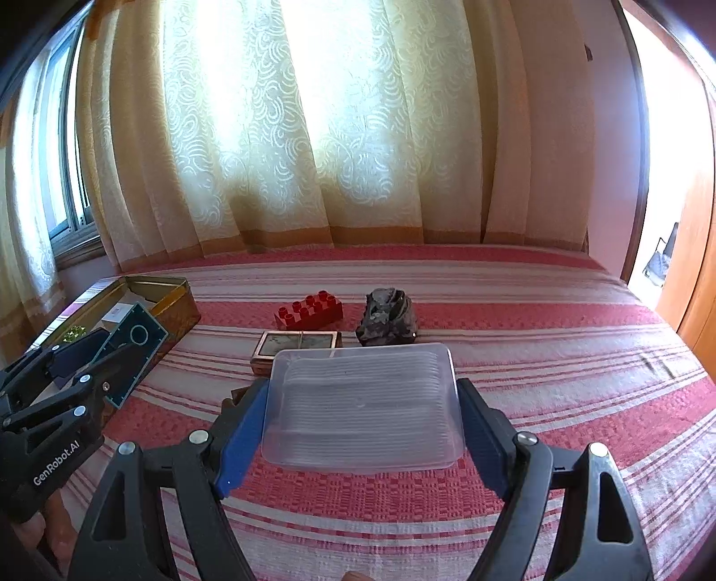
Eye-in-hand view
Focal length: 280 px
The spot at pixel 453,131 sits 34 cm from the camera.
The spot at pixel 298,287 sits 35 cm from the camera.
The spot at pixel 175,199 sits 39 cm from the camera.
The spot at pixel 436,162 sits 38 cm from the camera.
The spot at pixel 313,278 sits 37 cm from the camera.
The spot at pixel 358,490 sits 14 cm from the camera.
